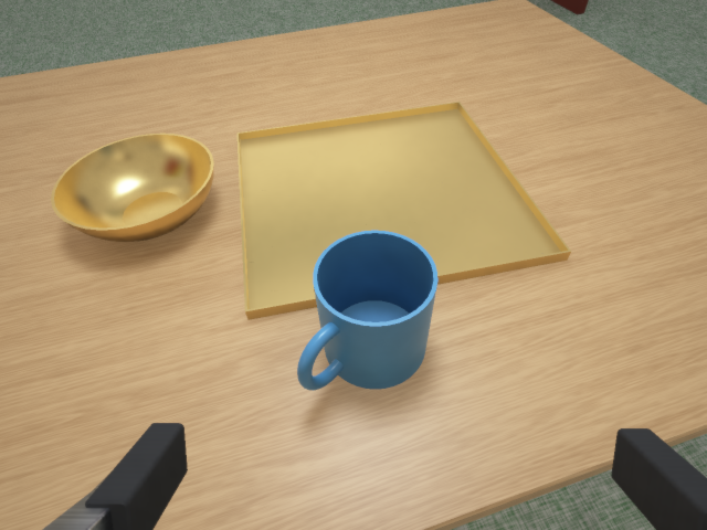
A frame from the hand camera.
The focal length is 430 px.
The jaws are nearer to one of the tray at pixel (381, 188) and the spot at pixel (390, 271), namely the spot at pixel (390, 271).
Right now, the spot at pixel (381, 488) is 21.7cm from the gripper tips.
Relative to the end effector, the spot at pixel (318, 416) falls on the left.
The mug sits 38.2cm from the camera.
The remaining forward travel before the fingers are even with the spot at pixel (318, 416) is 20.4cm.
